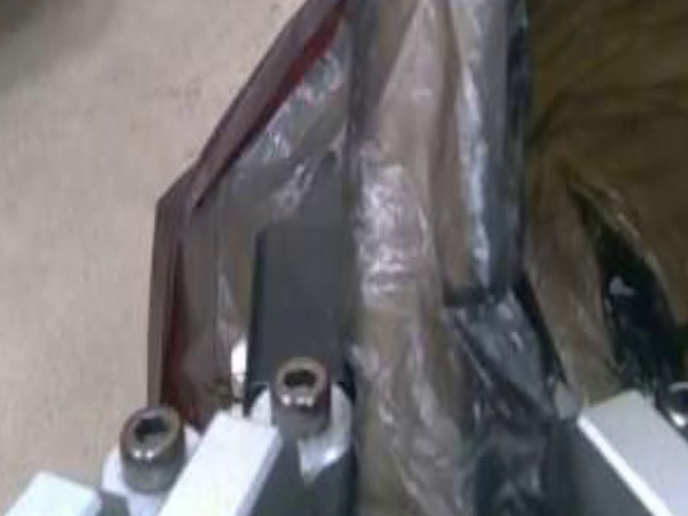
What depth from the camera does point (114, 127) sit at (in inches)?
25.71

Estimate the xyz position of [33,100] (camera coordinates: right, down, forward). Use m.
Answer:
(-0.272, -0.102, 0.649)

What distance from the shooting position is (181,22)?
2.416 feet

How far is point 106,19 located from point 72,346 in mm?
287

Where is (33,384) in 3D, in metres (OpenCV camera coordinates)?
(-0.214, 0.065, 0.519)

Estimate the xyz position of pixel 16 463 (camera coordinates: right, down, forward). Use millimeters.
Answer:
(-212, 100, 489)

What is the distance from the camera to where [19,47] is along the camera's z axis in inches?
26.68

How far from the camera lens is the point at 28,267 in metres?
0.565

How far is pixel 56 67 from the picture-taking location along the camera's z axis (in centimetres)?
67.4

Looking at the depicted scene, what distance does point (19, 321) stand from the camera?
0.541 meters

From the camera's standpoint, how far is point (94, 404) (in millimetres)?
520

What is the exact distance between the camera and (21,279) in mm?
559

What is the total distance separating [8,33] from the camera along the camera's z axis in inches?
26.84
